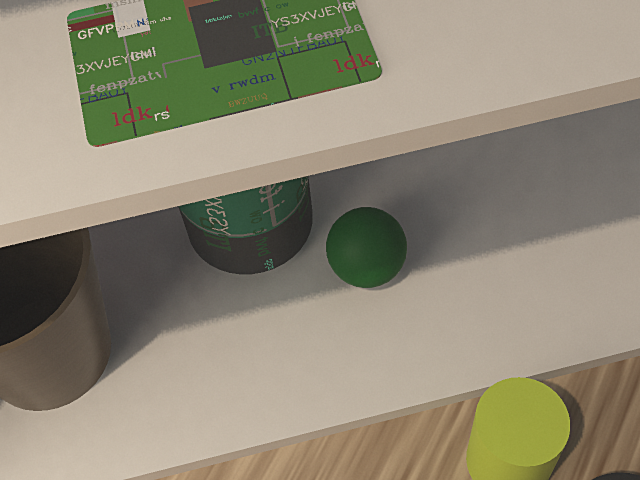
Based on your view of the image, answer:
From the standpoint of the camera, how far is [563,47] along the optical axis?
0.27 m

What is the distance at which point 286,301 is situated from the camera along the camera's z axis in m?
0.47

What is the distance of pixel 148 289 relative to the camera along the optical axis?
1.579 feet

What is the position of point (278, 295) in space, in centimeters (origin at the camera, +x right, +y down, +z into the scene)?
(-2.1, 2.8, 47.5)

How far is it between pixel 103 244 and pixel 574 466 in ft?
0.85

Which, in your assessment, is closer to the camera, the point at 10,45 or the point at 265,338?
the point at 10,45

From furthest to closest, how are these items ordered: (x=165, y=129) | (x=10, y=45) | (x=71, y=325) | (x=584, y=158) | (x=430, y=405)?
(x=584, y=158) > (x=430, y=405) > (x=71, y=325) > (x=10, y=45) > (x=165, y=129)

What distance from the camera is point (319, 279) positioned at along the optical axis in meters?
0.48

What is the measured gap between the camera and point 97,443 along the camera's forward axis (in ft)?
1.44

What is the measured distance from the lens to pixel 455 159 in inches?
20.18

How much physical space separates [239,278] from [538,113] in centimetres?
24.3

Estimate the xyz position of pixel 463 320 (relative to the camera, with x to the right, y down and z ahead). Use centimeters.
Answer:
(7.0, 3.9, 46.2)

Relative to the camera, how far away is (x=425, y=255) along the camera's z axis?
1.583 feet

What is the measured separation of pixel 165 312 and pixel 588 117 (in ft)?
0.83

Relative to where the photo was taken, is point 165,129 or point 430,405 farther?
point 430,405

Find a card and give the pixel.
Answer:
(209, 59)

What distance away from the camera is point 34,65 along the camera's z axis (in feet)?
0.92

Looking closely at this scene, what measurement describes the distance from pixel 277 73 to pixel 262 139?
2.3 cm
